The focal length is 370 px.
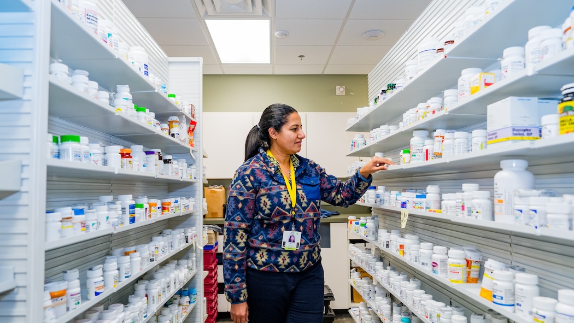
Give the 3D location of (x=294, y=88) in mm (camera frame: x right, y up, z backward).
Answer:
(131, 1199, -6031)

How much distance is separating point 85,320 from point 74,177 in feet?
2.56

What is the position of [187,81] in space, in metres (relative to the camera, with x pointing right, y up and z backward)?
(-1.06, 0.85, -3.92)

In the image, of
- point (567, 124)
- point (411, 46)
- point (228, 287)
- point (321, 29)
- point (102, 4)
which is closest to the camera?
point (567, 124)

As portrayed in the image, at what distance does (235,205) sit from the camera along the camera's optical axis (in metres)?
2.03

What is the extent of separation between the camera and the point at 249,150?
243cm

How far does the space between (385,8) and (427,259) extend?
8.87ft

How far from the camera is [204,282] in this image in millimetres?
4188

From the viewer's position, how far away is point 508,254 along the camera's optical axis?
72.2 inches

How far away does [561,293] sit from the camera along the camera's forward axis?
1.20 m

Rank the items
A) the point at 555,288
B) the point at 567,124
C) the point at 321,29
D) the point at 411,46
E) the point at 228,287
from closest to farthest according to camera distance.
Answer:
the point at 567,124
the point at 555,288
the point at 228,287
the point at 411,46
the point at 321,29

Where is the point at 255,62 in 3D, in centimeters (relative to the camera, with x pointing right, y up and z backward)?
(-47, 146, -537)

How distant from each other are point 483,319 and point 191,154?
2731 millimetres

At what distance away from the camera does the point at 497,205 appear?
4.76ft

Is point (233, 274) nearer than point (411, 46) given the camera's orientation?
Yes

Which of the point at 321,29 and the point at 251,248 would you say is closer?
the point at 251,248

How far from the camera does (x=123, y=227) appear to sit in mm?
1994

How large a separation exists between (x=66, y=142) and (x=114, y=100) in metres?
0.56

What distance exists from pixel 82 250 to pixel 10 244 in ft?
3.24

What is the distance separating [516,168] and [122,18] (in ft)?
9.01

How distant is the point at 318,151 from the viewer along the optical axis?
559 cm

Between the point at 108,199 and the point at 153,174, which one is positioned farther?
the point at 153,174

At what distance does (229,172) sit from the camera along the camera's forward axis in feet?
18.2
